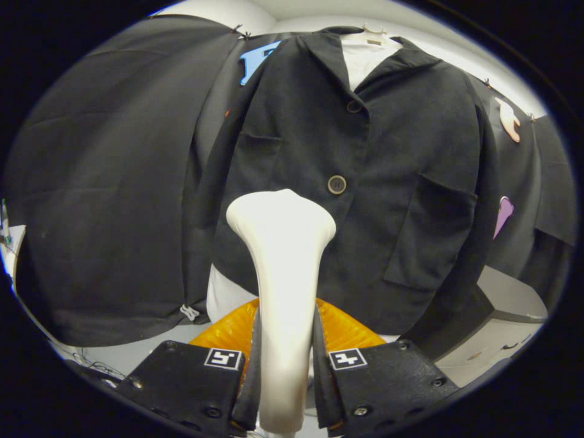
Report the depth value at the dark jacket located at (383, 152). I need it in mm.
~203 mm.
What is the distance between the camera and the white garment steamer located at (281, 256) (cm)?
~12.6 cm.
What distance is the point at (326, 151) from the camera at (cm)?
~22.8 cm.
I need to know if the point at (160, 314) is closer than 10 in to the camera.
No.
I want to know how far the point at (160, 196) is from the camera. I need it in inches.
~27.2 in.
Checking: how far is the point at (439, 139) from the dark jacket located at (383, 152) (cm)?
~8.9 cm.
